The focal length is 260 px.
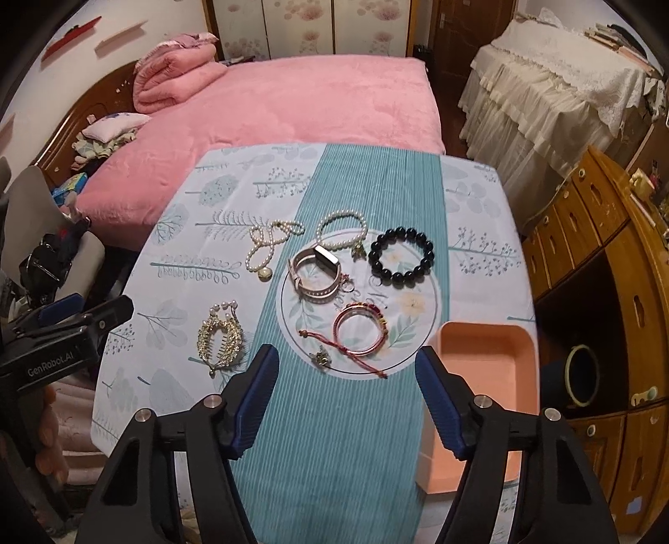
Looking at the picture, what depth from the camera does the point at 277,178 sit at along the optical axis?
1.397 ft

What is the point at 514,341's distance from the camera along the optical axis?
0.266 metres

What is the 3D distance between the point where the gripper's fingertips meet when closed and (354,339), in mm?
167

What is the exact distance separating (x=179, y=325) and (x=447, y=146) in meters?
1.903

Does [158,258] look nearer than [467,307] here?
No

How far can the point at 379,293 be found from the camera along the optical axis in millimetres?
320

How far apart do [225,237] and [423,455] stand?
15.73 inches

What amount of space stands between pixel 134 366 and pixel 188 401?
121mm

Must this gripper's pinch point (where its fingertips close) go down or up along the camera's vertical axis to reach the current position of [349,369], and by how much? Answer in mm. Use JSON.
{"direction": "down", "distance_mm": 54}

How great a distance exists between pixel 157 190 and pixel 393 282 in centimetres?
82.6

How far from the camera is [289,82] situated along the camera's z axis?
3.296 feet

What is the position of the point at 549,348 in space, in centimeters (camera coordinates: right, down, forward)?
(97.3, 28.7, 91.4)

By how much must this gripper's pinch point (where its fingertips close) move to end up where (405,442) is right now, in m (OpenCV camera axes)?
(0.065, 0.131, 0.110)

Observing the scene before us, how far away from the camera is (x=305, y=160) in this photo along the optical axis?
17.63 inches

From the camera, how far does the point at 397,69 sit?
3.591 feet

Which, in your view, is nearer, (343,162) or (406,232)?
(406,232)

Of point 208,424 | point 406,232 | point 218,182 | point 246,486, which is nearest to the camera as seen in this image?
point 208,424

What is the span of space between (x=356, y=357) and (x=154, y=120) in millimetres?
1767

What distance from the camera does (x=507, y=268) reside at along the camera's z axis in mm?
334

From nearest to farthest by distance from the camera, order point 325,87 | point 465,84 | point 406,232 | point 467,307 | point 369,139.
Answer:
point 467,307, point 406,232, point 369,139, point 325,87, point 465,84

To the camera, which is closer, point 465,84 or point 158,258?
point 158,258

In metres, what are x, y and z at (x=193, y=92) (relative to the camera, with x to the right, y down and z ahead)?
(-1.028, -1.330, 1.132)

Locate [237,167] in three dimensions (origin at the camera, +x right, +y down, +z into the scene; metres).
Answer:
(-0.219, -0.246, 0.451)

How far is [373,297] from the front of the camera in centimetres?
31.8

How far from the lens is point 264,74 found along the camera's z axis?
114.6 centimetres

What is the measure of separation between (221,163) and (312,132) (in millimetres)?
375

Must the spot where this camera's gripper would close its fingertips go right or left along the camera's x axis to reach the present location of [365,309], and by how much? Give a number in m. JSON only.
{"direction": "right", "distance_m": 0.023}
